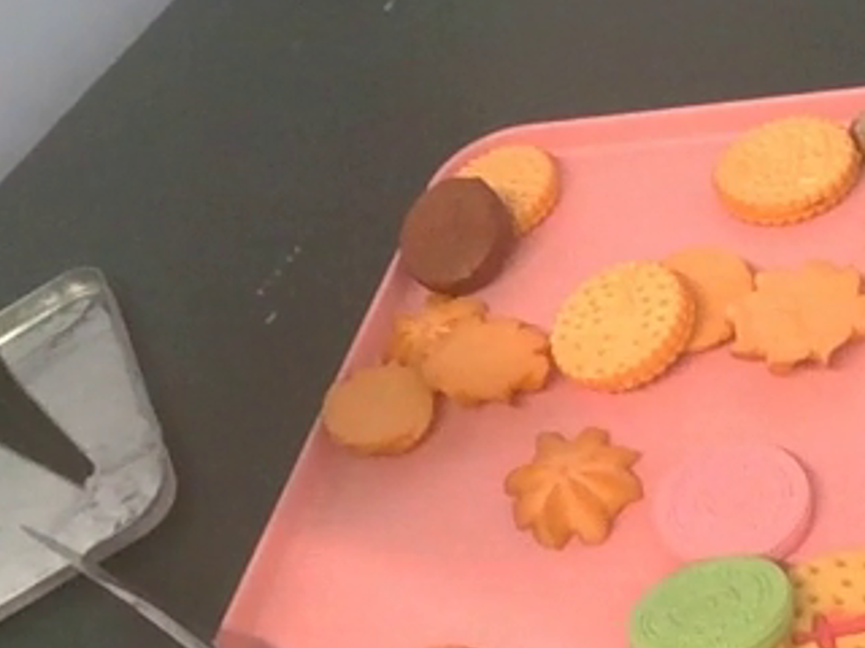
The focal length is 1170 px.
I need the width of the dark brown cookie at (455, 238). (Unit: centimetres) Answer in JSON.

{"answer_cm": 4.4}

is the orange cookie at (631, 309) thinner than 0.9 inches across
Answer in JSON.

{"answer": false}

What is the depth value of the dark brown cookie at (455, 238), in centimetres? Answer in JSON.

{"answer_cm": 43.7}

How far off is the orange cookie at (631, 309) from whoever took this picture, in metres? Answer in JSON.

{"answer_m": 0.383}

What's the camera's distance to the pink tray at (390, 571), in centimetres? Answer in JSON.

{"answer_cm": 38.3}

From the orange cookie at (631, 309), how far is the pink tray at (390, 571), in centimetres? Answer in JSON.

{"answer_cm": 11.7}

